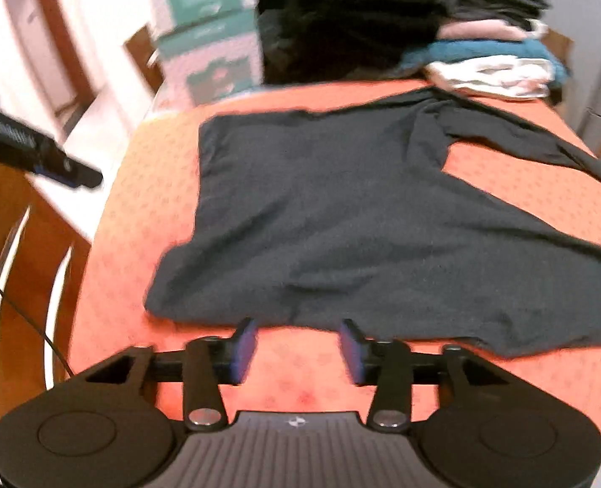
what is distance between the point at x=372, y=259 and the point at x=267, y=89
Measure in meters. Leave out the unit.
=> 0.388
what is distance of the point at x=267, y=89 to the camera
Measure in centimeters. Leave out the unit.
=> 49.9
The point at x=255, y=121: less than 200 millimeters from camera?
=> No
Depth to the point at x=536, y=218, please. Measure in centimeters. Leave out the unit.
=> 27.1
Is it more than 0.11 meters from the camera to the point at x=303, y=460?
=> No
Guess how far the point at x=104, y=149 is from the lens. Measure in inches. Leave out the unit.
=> 75.7
